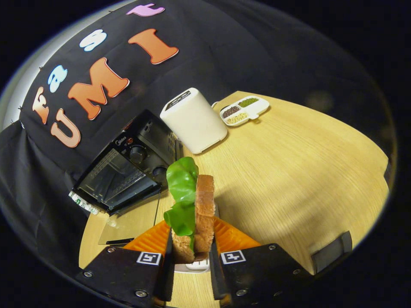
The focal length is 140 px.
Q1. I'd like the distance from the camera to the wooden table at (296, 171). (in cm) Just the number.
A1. 18.3

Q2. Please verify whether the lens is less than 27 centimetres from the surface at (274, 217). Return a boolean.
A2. True

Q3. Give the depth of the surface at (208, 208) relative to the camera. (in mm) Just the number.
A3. 105

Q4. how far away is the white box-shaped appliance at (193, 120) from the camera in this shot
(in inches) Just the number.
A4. 12.5

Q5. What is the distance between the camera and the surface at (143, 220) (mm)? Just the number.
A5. 290

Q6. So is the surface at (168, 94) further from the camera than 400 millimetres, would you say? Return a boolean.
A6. True

